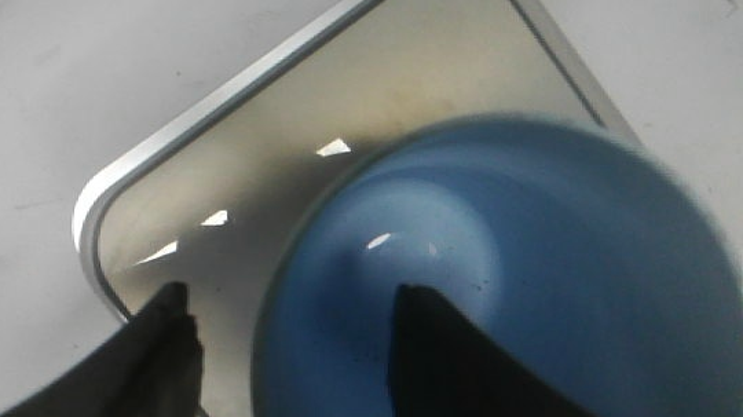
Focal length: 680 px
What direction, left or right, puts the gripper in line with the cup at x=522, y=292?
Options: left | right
right

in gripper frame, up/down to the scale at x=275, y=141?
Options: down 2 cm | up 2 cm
up 2 cm

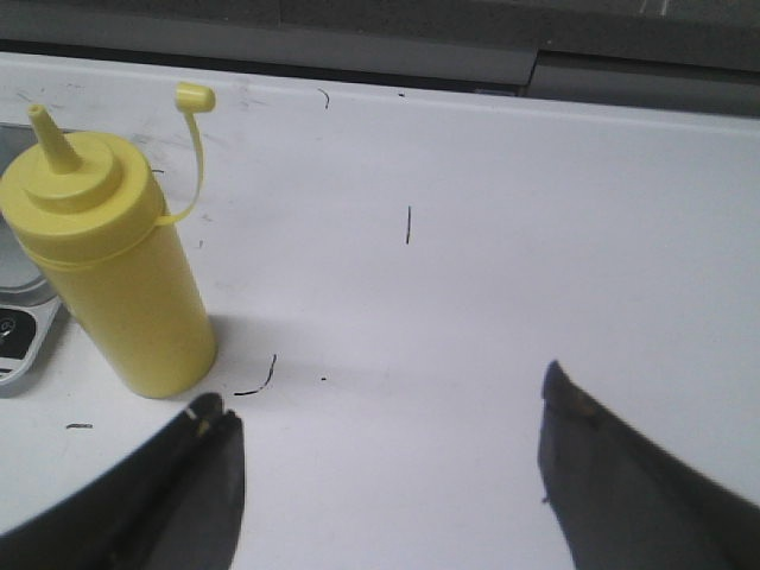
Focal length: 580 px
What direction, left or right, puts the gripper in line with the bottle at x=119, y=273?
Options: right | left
left

